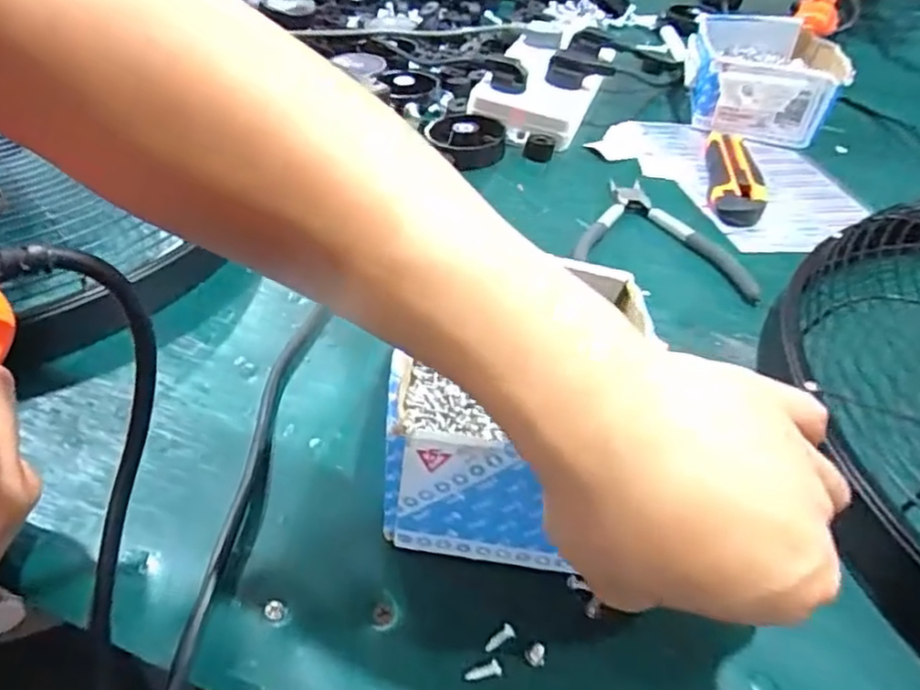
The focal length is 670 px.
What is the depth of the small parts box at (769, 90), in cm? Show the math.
Edges: (685, 82), (853, 82)
Real span parallel to the image plane ≈ 16.5 cm
Apparent span = 853 - 685 = 168 px
Depth = focal length * real span / apparent span = 670 * 16.5 / 168 = 65.8 cm
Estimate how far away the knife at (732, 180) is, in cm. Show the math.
Edges: (732, 134), (739, 228)
Real span parallel to the image plane ≈ 7.8 cm
Apparent span = sqrt((739 - 732)^2 + (228 - 134)^2) = 94 px
Depth = focal length * real span / apparent span = 670 * 7.8 / 94 = 55.6 cm
